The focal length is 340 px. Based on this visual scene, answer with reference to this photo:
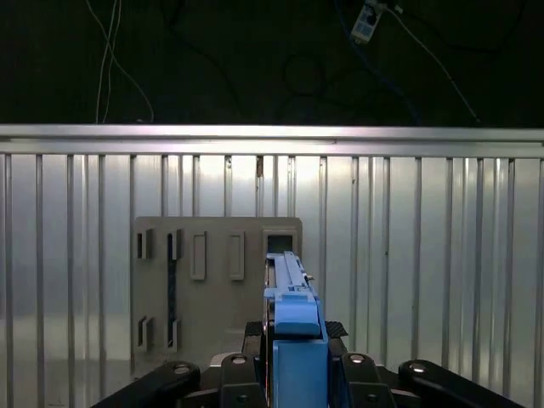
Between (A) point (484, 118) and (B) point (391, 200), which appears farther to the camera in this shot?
(A) point (484, 118)

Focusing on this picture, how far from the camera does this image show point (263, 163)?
0.419 m

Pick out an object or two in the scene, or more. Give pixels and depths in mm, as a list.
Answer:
- tray (212, 280): 412 mm
- disk (291, 277): 184 mm

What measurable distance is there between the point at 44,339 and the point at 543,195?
654 mm

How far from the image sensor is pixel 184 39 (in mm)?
1237

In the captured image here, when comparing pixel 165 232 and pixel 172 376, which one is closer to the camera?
pixel 172 376

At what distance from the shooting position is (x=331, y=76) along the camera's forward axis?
48.48 inches

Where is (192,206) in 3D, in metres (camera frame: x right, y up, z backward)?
(-0.096, 0.002, -0.419)

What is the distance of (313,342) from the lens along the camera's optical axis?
0.418 ft

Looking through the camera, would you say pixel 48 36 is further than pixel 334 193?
Yes

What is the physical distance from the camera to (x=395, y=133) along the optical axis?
0.415 metres

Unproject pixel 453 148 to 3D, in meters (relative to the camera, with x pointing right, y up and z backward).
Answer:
(0.228, 0.074, -0.416)

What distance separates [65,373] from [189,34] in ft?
3.861

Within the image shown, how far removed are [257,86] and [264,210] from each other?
93.2 centimetres

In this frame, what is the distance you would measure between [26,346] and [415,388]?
490mm

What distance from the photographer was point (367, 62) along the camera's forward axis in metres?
1.229

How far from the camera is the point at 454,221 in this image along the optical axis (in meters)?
0.419

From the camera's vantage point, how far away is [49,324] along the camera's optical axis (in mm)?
422
